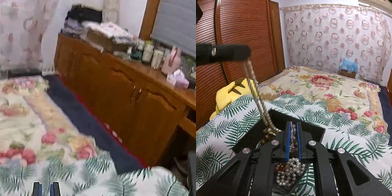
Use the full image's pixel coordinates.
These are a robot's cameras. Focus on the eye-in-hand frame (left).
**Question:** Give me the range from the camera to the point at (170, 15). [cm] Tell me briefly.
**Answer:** The point at (170, 15) sits 176.7 cm from the camera.

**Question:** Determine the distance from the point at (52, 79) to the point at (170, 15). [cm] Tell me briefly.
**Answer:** As the crow flies, the point at (52, 79) to the point at (170, 15) is 124.9 cm.

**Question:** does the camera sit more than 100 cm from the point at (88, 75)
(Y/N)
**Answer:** Y

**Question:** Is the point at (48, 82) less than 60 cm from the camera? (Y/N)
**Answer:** N

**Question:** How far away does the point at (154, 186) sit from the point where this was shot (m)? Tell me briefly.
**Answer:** The depth of the point at (154, 186) is 0.413 m.

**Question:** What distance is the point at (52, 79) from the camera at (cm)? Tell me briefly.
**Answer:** The point at (52, 79) lies at roughly 147.0 cm from the camera.

